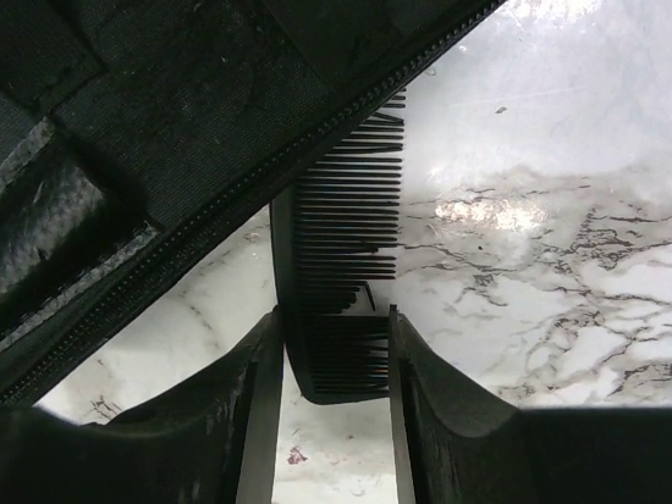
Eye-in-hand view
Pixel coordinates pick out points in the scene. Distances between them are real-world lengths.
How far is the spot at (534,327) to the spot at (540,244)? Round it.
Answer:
0.03 metres
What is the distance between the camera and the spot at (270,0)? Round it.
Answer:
0.09 metres
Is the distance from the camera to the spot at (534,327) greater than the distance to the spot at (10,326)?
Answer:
yes
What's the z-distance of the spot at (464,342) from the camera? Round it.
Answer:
0.15 metres
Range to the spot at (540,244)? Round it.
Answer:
0.14 metres
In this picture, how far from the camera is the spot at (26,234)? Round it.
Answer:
0.10 metres
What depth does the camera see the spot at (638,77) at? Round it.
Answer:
0.12 metres
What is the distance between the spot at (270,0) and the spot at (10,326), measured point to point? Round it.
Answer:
0.09 metres
